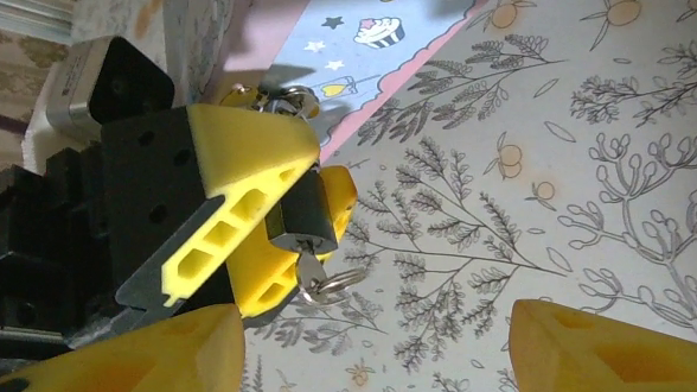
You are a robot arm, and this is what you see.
What's the fingertip-to-target distance if the target is the key at pixel x=305, y=269? Use centimeters.
=> 5.8 centimetres
Is the closest approach of the TCP's axis to the padlock at pixel x=305, y=212 within 5 centimetres? True or false?
=> true
